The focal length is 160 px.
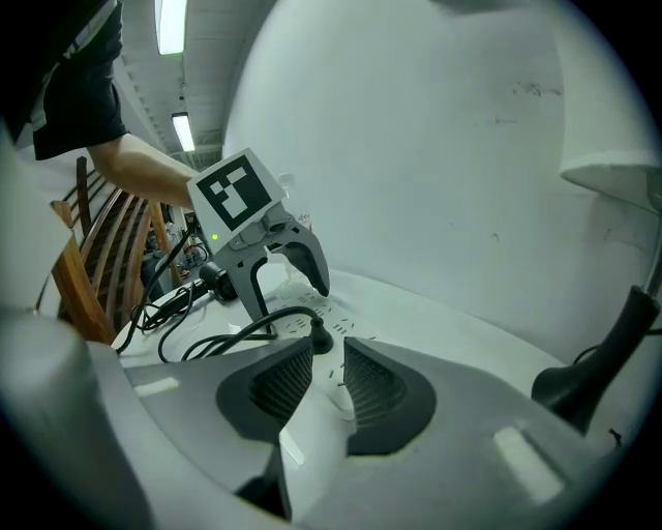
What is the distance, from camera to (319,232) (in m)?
0.450

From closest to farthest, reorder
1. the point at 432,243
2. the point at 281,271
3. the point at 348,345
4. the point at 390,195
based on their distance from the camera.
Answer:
the point at 348,345 → the point at 432,243 → the point at 390,195 → the point at 281,271

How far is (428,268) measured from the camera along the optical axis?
22.9 centimetres

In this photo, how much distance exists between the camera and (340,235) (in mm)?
378

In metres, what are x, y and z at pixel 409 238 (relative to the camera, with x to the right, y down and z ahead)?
(0.130, -0.041, 0.242)

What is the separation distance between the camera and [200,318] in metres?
0.244

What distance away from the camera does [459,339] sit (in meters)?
0.157

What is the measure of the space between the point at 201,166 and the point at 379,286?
4447 mm

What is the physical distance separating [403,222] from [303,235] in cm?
16.5

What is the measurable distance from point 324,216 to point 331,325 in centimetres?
30.1

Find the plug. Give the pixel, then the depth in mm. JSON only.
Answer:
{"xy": [323, 339], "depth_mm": 145}

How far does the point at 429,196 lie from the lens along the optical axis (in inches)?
7.61

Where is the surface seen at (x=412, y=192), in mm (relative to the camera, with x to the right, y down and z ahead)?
(125, -109, 212)

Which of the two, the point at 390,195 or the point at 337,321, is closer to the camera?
the point at 337,321

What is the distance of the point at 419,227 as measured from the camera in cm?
22.2

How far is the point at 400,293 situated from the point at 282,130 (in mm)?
613

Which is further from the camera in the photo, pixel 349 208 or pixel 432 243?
pixel 349 208

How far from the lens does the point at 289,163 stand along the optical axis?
467 millimetres
